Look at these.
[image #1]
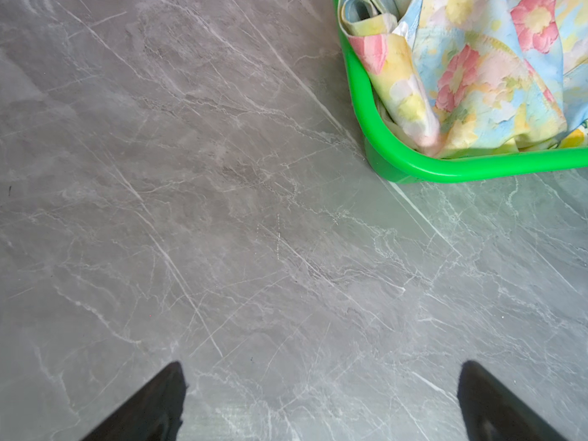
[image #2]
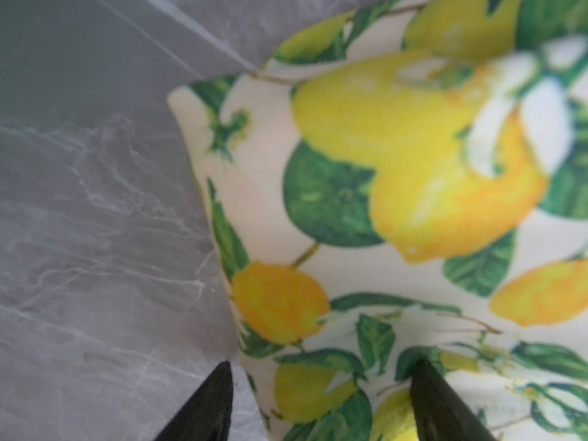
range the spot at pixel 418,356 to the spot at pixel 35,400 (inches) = 5.9
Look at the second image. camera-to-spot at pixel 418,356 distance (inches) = 3.0
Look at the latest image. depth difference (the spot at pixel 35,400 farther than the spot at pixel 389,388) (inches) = 1.8
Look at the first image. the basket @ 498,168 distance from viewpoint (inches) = 7.5
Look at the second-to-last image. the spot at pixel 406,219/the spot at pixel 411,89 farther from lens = spot at pixel 406,219
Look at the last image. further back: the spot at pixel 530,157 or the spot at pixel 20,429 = spot at pixel 20,429
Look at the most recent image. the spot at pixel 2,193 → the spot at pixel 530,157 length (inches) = 5.9
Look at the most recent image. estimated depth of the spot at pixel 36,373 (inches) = 4.9
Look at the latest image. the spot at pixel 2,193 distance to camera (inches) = 4.1
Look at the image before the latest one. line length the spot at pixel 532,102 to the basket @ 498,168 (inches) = 2.4
